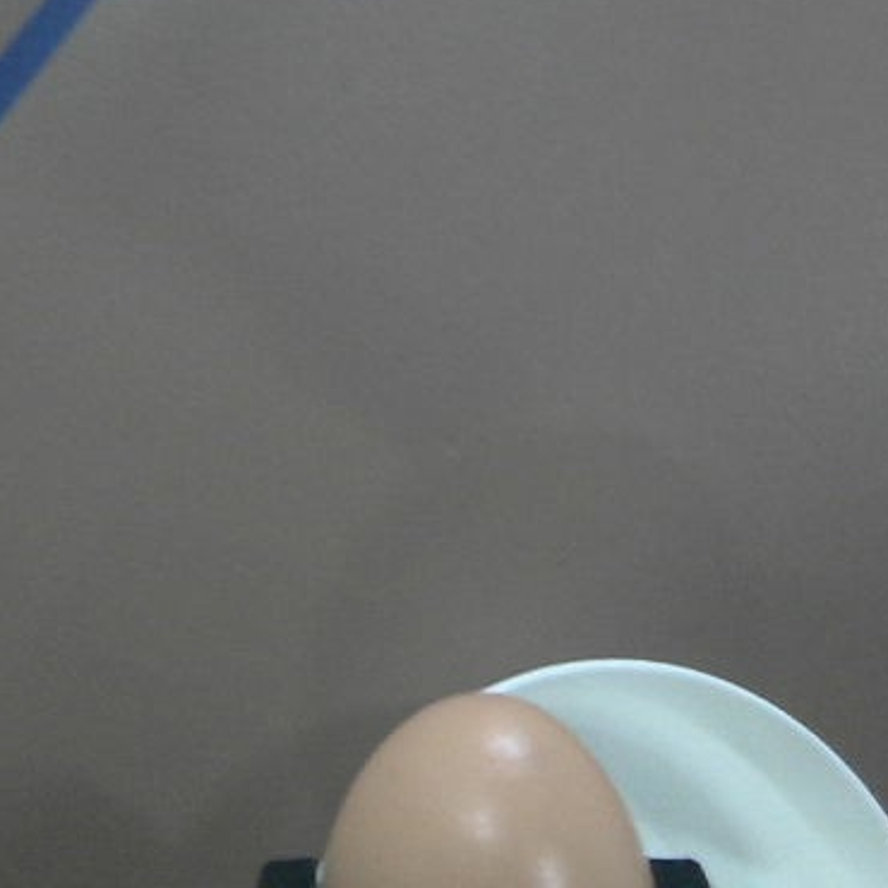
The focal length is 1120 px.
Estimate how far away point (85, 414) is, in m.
0.24
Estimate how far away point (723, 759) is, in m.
0.23
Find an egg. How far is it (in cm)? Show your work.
Pixel: (481, 793)
Opposite edges: (349, 790), (615, 790)
Size in pixels = 615 - 349 = 266 px
Physical size ≈ 3.7 cm
Distance = focal length * physical size / size in pixels = 1120 * 3.7 / 266 = 15.6 cm
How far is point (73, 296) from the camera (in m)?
0.25
